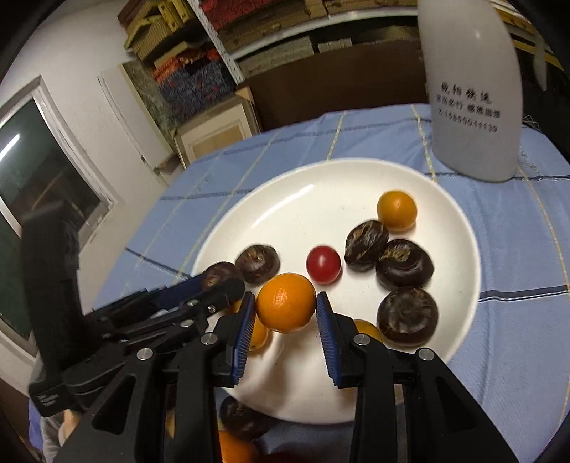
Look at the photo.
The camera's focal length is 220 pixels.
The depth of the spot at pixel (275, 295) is one hundred seventeen millimetres.
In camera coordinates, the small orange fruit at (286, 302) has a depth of one hundred fourteen millimetres.
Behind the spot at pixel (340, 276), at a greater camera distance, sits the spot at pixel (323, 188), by sixty-eight millimetres.
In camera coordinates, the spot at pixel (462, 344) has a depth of one hundred eight millimetres.
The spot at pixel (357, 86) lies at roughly seven hundred fifty millimetres from the camera.
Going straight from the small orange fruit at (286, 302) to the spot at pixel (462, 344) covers one hundred thirty-five millimetres.
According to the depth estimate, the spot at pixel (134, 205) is one thousand one hundred seven millimetres from the camera.
